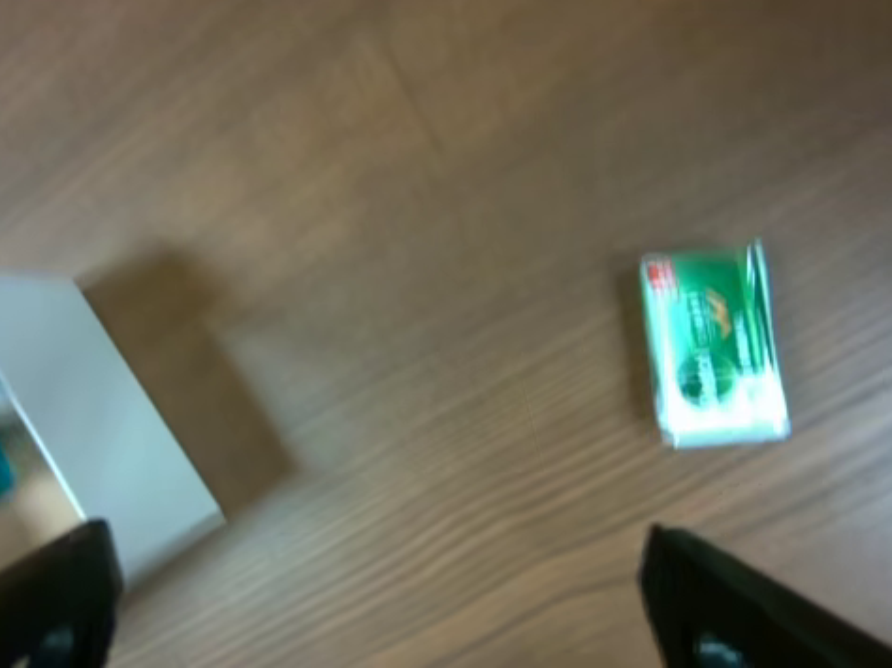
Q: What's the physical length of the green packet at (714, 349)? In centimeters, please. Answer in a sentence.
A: The longest measurement of the green packet at (714, 349) is around 10 cm.
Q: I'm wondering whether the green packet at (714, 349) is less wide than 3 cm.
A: no
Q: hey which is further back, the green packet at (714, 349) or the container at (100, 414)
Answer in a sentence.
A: In terms of distance to the camera, between the green packet at (714, 349) and the container at (100, 414) the larger belongs to the container.
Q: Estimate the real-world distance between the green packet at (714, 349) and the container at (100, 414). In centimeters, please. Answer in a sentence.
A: Measured in 3D, the distance from the green packet at (714, 349) to the container at (100, 414) is 33 cm.
